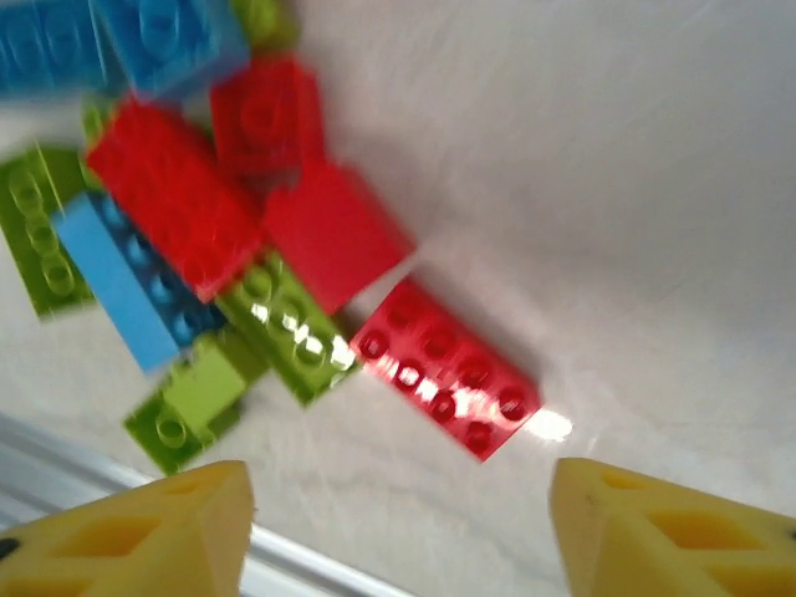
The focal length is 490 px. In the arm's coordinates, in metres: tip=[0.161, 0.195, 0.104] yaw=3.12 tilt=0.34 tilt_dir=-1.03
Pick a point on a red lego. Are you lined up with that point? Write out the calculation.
Red lego: at (413, 342)
Where the gripper would land: (440, 366)
Gap right in the picture ≈ -0.009 m
Gap up in the picture ≈ 0.008 m
Picture right, in the arm's axes = (cos(yaw), sin(yaw)) = (cos(3.12), sin(3.12)) = (-1.000, 0.022)
Picture up, in the arm's axes = (-sin(yaw), cos(yaw)) = (-0.022, -1.000)
Move = gap right × picture right + gap up × picture up = -0.009 × (-1.000, 0.022) + 0.008 × (-0.022, -1.000) = (0.009, -0.008) m
Target = tip + move = (0.161, 0.195) + (0.009, -0.008) = (0.170, 0.187) m
Distance to move = √(0.009² + (-0.008)²) = 0.012 m
Lined up (within 0.02 m)? 0.012 < 0.02, so yes
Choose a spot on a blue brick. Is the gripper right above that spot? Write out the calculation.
Blue brick: at (156, 314)
Where the gripper would land: (440, 366)
Gap right in the picture ≈ -0.099 m
Gap up in the picture ≈ 0.018 m
Picture right, in the arm's axes = (cos(yaw), sin(yaw)) = (cos(3.12), sin(3.12)) = (-1.000, 0.022)
Picture up, in the arm's axes = (-sin(yaw), cos(yaw)) = (-0.022, -1.000)
Move = gap right × picture right + gap up × picture up = -0.099 × (-1.000, 0.022) + 0.018 × (-0.022, -1.000) = (0.099, -0.020) m
Target = tip + move = (0.161, 0.195) + (0.099, -0.020) = (0.260, 0.175) m
Distance to move = √(0.099² + (-0.020)²) = 0.101 m
Lined up (within 0.02 m)? 0.101 ≥ 0.02, so no
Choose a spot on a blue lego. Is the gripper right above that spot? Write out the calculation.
Blue lego: at (54, 44)
Where the gripper would land: (440, 366)
Gap right in the picture ≈ -0.134 m
Gap up in the picture ≈ 0.111 m
Picture right, in the arm's axes = (cos(yaw), sin(yaw)) = (cos(3.12), sin(3.12)) = (-1.000, 0.022)
Picture up, in the arm's axes = (-sin(yaw), cos(yaw)) = (-0.022, -1.000)
Move = gap right × picture right + gap up × picture up = -0.134 × (-1.000, 0.022) + 0.111 × (-0.022, -1.000) = (0.132, -0.114) m
Target = tip + move = (0.161, 0.195) + (0.132, -0.114) = (0.293, 0.081) m
Distance to move = √(0.132² + (-0.114)²) = 0.174 m
Lined up (within 0.02 m)? 0.174 ≥ 0.02, so no
